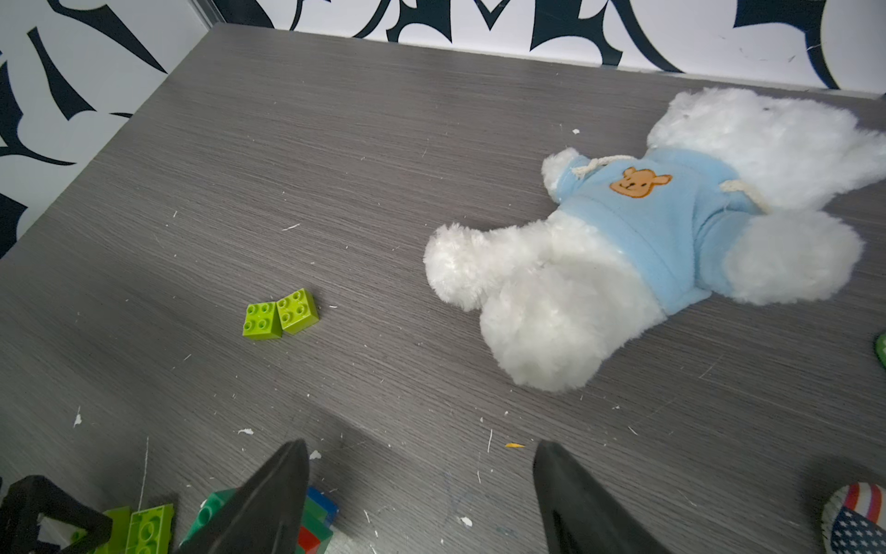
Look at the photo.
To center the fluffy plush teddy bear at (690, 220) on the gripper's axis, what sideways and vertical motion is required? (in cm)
You'd move 17 cm right and 3 cm up.

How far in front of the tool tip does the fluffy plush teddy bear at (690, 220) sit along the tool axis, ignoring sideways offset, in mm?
Something like 133 mm.

